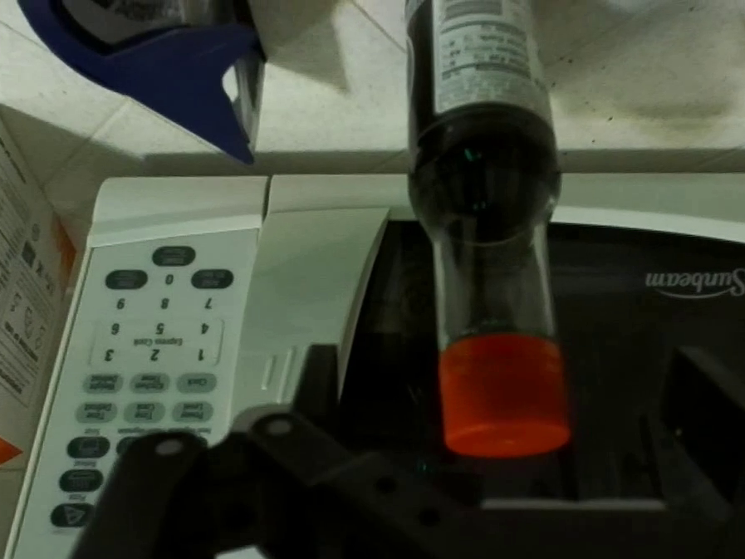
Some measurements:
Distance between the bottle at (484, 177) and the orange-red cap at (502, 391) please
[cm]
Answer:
My estimate is 6.4 centimetres.
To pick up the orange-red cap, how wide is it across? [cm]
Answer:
It measures about 3.1 centimetres.
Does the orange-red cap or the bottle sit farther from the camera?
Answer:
I think the bottle.
